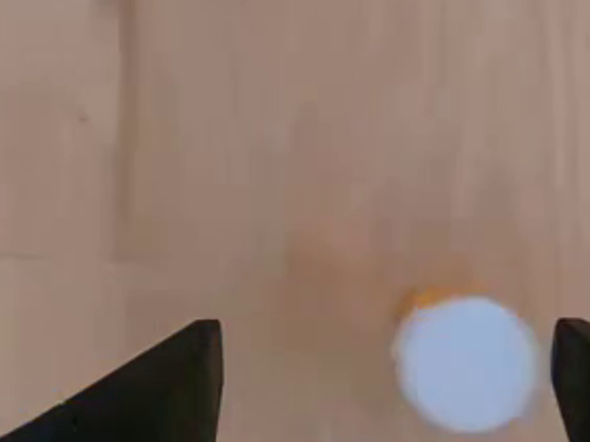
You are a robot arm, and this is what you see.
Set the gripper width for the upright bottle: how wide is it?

In reality, the upright bottle is 0.027 m wide.

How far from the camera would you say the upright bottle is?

The upright bottle lies at roughly 0.128 m from the camera.

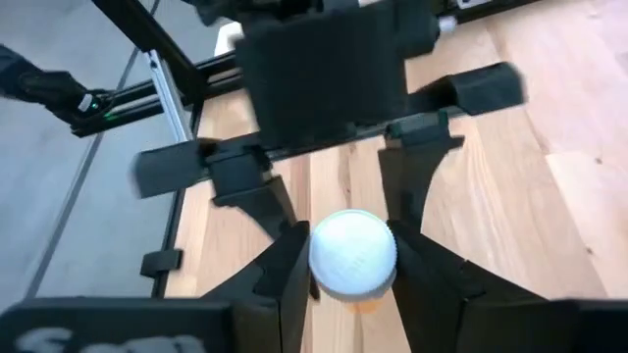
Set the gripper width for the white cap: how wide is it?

In reality, the white cap is 0.028 m wide.

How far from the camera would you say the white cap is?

The white cap lies at roughly 0.093 m from the camera.

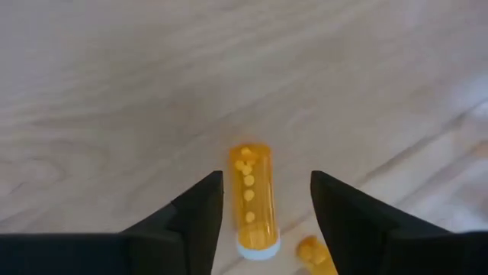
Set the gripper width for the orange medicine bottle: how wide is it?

In reality, the orange medicine bottle is 0.023 m wide.

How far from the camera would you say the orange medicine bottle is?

The orange medicine bottle lies at roughly 0.137 m from the camera.

